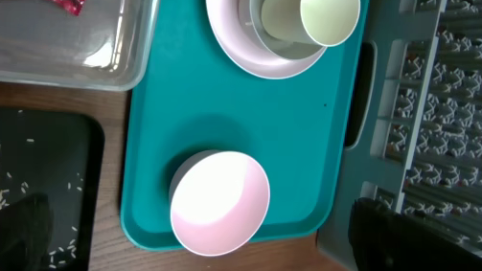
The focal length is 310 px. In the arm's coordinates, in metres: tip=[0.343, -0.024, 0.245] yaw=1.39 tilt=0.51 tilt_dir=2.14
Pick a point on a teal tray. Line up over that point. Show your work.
Teal tray: pixel (206, 107)
Going straight down, the gripper lands at: (108, 104)
Gap right in the image ≈ 0.111 m
Gap up in the image ≈ -0.007 m
Image right, in the arm's axes = (cos(yaw), sin(yaw)) = (cos(1.39), sin(1.39)) = (0.180, 0.984)
Image up, in the arm's axes = (-sin(yaw), cos(yaw)) = (-0.984, 0.180)
Move = gap right · image right + gap up · image up = 0.111 · (0.180, 0.984) + (-0.007) · (-0.984, 0.180) = (0.027, 0.108) m
Target = tip + move = (0.343, -0.024) + (0.027, 0.108) = (0.370, 0.084) m
Length of the move = √(0.027² + 0.108²) = 0.111 m
Lined up to begin with (within 0.02 m)? 0.111 ≥ 0.02, so no
